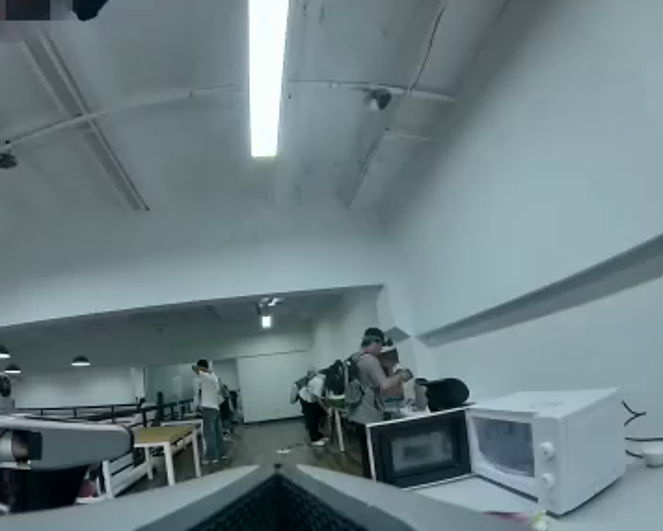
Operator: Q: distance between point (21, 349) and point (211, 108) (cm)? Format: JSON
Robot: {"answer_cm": 556}
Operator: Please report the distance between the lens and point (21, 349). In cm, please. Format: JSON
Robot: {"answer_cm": 321}
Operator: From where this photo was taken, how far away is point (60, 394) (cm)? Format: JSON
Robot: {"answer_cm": 324}
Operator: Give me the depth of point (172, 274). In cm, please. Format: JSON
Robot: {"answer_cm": 289}
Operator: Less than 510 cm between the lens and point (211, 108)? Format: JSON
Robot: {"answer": true}
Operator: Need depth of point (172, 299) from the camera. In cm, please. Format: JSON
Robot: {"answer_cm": 279}
